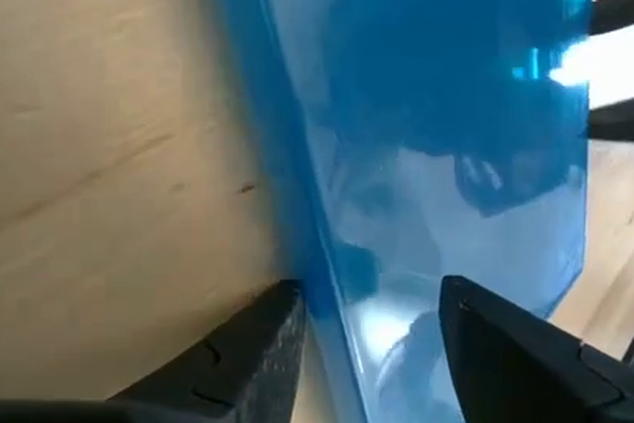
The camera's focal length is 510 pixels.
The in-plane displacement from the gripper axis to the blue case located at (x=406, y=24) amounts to 0.5 inches right and 2.2 inches up.
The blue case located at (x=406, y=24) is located 2.4 inches from the end effector's fingertips.
